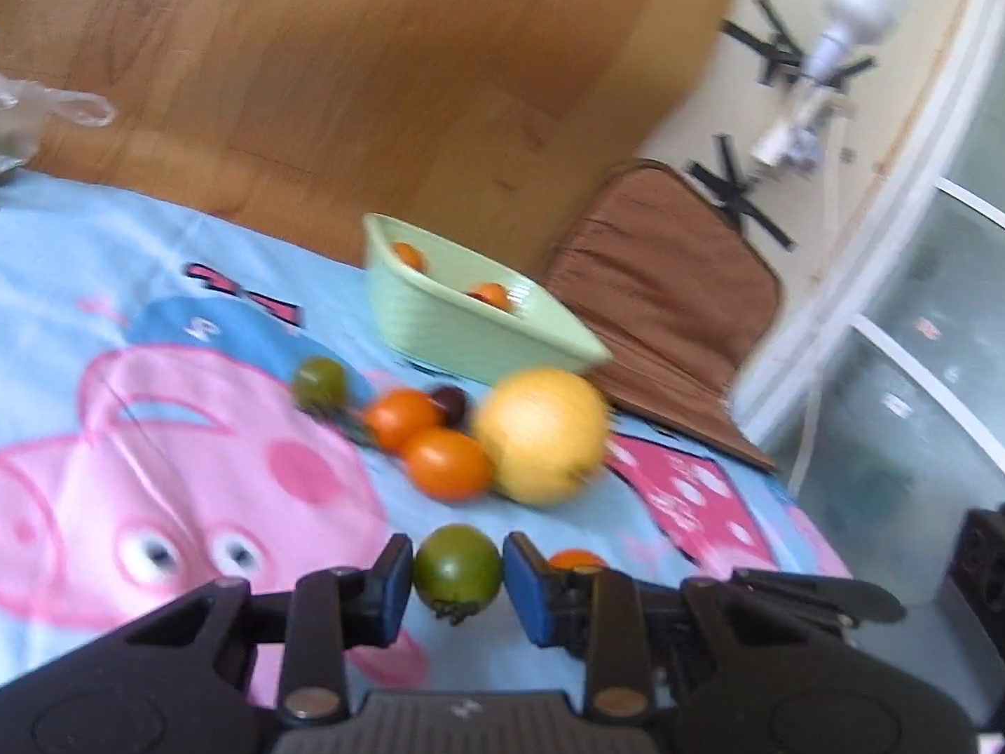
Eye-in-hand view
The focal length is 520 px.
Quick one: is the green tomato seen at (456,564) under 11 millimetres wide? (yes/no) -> No.
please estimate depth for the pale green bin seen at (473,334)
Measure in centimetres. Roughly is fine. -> Approximately 32 centimetres.
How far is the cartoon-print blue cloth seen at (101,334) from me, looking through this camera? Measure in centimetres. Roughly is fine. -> Approximately 19 centimetres.
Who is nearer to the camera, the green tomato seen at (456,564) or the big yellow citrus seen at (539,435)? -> The green tomato.
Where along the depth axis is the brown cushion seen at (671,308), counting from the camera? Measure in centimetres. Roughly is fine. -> Approximately 58 centimetres.
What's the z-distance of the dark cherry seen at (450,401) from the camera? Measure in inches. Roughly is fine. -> Approximately 10 inches.
